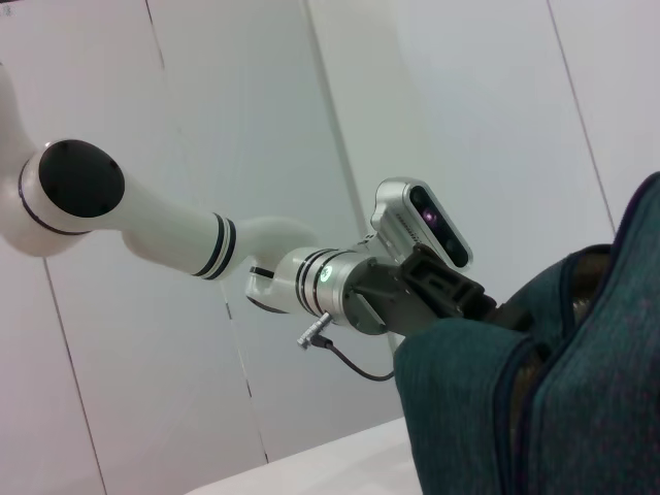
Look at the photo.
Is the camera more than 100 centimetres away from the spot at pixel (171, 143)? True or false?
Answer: True.
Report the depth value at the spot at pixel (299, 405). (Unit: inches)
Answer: 61.0 inches.
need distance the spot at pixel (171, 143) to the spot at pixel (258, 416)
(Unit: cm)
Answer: 70.0 centimetres.
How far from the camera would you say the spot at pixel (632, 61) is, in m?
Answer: 0.688 metres.
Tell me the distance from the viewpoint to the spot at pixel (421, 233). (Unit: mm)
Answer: 484 millimetres.
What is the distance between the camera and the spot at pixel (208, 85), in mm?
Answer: 1553 millimetres.
